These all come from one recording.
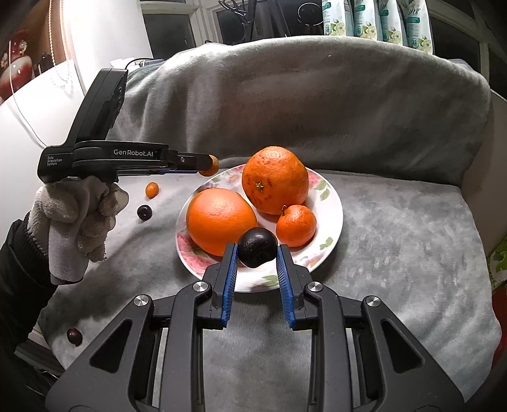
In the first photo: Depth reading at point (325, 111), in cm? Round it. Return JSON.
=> {"result_cm": 22}
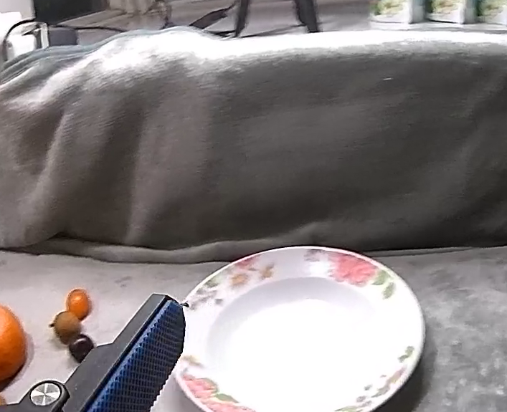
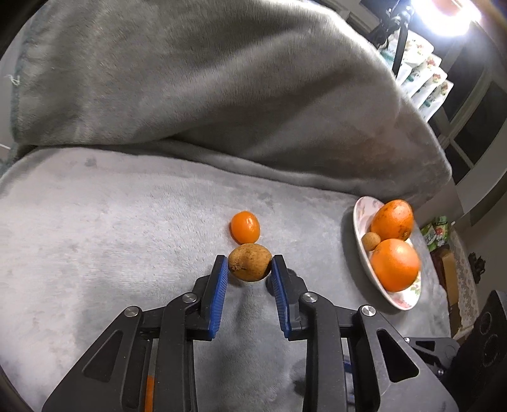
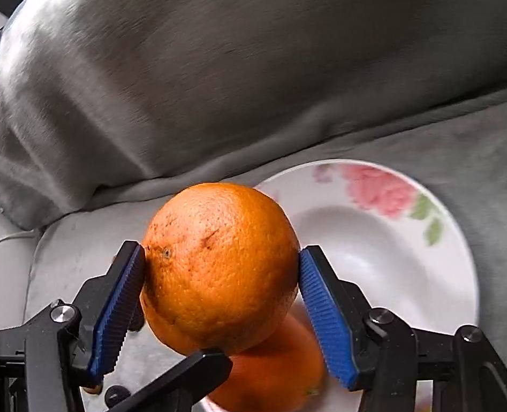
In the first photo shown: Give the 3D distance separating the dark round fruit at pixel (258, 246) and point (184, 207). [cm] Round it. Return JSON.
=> {"result_cm": 14}
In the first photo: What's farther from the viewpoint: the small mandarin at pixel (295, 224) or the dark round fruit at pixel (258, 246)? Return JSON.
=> {"result": "small mandarin"}
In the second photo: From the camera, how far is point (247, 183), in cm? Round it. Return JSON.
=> {"result_cm": 39}
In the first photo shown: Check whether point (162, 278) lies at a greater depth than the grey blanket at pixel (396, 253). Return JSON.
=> {"result": true}
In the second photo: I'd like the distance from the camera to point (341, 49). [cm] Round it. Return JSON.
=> {"result_cm": 33}
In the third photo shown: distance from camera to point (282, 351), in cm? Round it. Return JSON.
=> {"result_cm": 12}
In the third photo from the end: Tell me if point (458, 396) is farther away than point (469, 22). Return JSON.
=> {"result": false}
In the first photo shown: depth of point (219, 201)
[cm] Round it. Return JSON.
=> {"result_cm": 17}
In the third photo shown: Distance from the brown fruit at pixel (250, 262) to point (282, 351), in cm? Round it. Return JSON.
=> {"result_cm": 8}
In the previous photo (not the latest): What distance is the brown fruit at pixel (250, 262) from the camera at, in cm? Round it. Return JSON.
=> {"result_cm": 12}
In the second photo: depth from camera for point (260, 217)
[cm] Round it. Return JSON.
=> {"result_cm": 41}
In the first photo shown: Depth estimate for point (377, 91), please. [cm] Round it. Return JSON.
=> {"result_cm": 18}
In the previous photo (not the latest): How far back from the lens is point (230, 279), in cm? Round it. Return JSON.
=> {"result_cm": 14}
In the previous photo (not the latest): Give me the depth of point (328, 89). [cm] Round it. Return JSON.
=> {"result_cm": 16}
